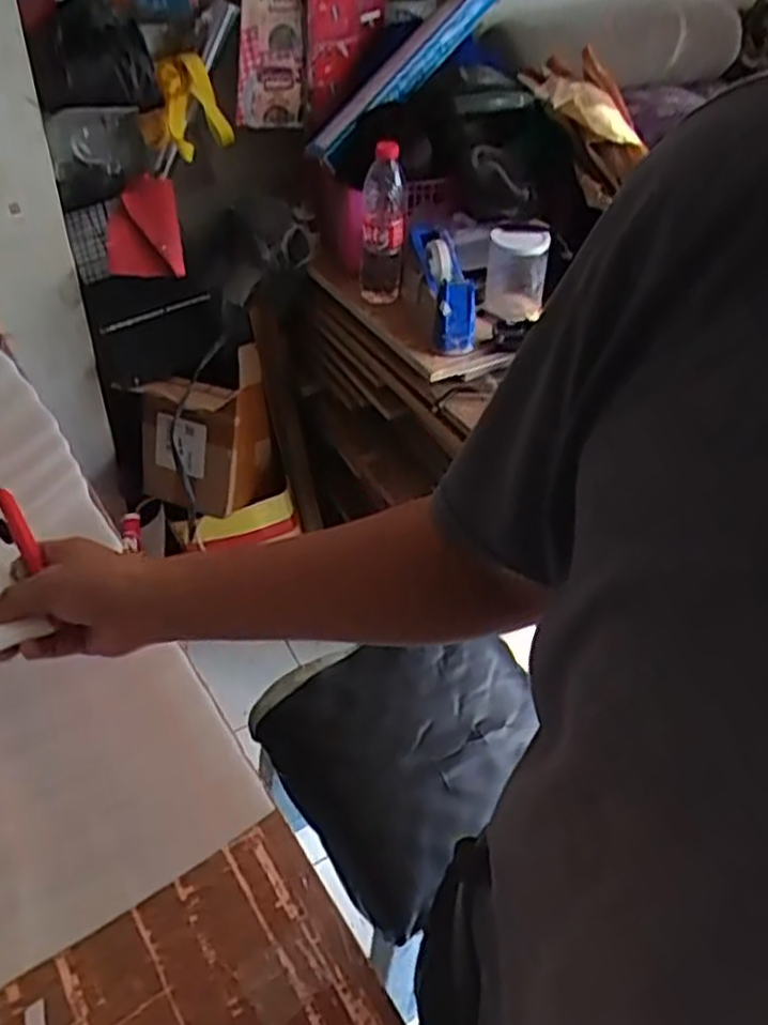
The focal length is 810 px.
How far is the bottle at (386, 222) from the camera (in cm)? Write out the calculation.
Endpoints: (386, 139), (381, 305)
Real size ≈ 23.7 cm
Size in pixels = √((386 − 381)² + (305 − 139)²) = 166 px
Depth = focal length × real size / size in pixels = 810 × 23.7 / 166 = 115.6 cm
